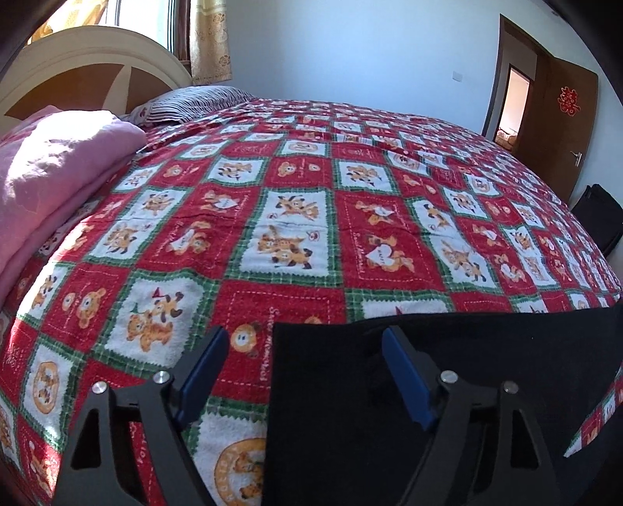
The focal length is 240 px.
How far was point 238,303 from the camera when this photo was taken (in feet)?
0.548

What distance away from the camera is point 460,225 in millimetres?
276

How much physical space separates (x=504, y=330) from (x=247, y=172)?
0.366 meters

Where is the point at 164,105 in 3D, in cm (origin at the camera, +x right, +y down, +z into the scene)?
(-51.5, -58.9, 61.6)

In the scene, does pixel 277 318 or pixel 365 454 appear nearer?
pixel 365 454

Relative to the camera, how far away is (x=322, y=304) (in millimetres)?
170

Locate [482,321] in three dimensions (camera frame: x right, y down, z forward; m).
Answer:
(0.147, 0.046, 0.153)

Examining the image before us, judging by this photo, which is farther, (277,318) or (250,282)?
(250,282)

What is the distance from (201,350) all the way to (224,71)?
5.498ft

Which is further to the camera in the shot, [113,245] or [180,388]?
[113,245]

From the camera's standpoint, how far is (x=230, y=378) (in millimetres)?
127

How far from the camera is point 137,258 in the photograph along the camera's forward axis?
0.190m

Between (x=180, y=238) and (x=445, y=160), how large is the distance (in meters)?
0.570

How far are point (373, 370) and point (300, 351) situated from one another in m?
0.044

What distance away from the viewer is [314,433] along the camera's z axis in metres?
0.096

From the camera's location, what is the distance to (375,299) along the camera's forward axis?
174mm

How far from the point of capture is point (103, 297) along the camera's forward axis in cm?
15.3

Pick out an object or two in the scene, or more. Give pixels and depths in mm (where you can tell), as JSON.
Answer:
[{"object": "black cloth", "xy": [351, 389], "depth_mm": 114}, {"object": "red patchwork quilt", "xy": [296, 194], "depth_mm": 280}, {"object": "folded pink blanket", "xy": [50, 167]}, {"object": "striped pillow", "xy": [194, 101], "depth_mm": 686}, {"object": "headboard", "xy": [97, 65]}]
